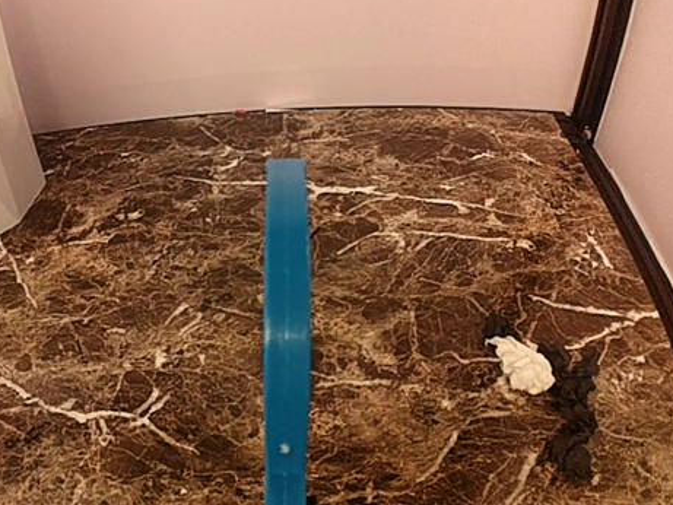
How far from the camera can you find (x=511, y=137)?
1.687ft

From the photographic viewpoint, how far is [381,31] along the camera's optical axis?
1.713 ft

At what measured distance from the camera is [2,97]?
1.220ft

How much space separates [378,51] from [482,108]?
6.00 inches

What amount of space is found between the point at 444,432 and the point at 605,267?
0.691ft

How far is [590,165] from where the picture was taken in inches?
19.83

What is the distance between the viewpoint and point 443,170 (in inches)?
18.66

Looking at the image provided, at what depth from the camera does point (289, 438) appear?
81 mm

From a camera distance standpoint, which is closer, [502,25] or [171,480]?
[171,480]

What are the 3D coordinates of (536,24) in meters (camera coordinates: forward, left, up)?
(0.514, -0.237, 0.264)

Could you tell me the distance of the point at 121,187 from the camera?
466 mm

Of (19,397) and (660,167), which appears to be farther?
(660,167)

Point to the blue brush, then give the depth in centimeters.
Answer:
(288,361), 8.0 centimeters

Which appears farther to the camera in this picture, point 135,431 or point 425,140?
point 425,140

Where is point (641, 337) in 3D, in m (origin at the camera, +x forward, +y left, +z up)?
(0.338, -0.239, -0.063)

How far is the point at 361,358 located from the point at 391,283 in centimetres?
7.0

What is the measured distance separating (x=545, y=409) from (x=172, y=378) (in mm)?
252

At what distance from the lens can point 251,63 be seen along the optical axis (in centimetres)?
54.3
